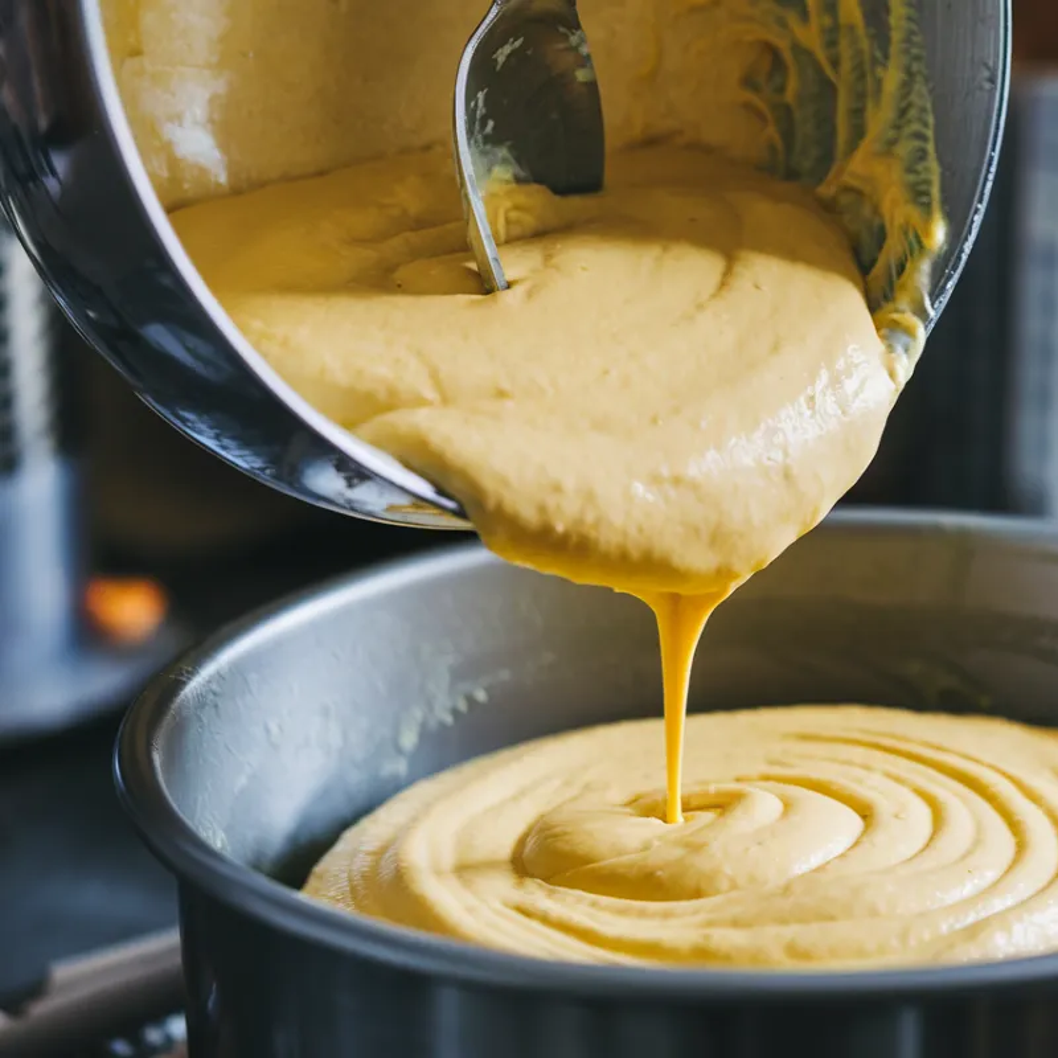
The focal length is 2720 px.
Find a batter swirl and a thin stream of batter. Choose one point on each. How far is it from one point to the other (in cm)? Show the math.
Batter swirl: pixel (812, 841), depth ≈ 49.0 cm
Thin stream of batter: pixel (675, 677), depth ≈ 50.0 cm
Offset across the image ≈ 3.8 cm
Depth offset = 50.0 − 49.0 = 1.0 cm
Total distance = √(offset across the image² + depth offset²) = √(3.8² + 1.0²) = 3.9 cm
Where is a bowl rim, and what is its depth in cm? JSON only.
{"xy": [810, 985], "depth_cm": 37.5}
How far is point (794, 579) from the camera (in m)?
0.57
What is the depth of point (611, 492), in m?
0.45
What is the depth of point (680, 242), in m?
0.50
